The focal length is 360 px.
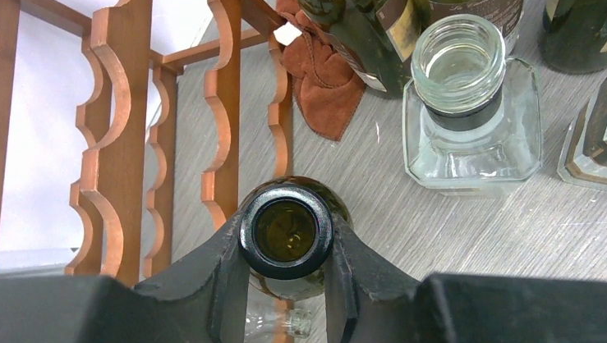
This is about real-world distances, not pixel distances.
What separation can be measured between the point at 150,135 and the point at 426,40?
478 mm

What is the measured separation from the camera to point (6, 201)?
0.496 m

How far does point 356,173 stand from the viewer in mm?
412

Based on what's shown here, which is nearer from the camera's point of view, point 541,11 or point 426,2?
point 426,2

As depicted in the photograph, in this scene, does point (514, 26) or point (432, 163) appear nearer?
point (432, 163)

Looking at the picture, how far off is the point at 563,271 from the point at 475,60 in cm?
29.3

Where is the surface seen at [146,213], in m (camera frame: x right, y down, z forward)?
(-0.253, 0.068, 0.560)

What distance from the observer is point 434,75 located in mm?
121

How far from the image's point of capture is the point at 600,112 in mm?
207

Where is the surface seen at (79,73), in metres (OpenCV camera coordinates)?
(-0.304, -0.133, 0.468)

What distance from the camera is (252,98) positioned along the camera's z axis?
49.2 centimetres

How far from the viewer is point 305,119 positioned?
1.460 ft

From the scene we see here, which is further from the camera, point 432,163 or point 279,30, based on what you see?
point 279,30

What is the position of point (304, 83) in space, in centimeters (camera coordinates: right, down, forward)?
(0.1, -10.6, 43.1)

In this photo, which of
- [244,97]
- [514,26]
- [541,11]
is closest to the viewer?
[514,26]

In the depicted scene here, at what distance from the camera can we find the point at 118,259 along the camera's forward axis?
0.224 metres

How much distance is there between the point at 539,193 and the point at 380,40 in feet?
0.680

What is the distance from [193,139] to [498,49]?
1.575ft

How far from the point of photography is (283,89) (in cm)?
44.3

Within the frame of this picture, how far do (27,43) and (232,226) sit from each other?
453 millimetres

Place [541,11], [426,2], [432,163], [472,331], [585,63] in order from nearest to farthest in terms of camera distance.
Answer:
[472,331] < [432,163] < [426,2] < [585,63] < [541,11]

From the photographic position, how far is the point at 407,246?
0.377 metres

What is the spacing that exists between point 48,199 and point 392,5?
57.0 cm
